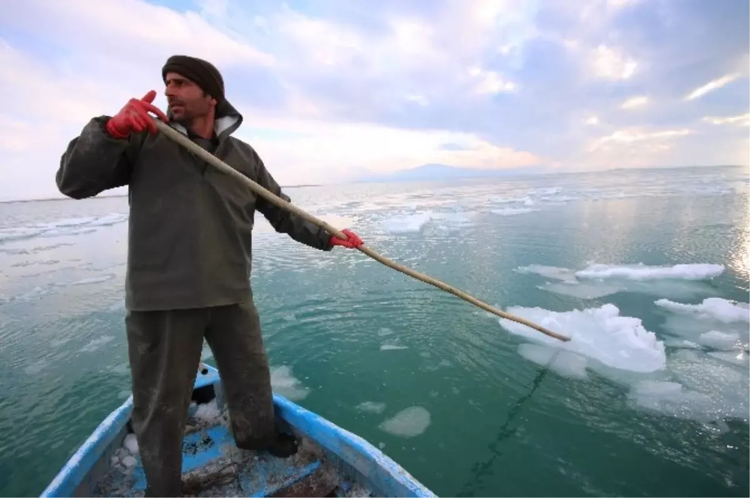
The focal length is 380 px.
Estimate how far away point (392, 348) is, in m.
5.117
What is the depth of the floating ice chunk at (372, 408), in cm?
391.0
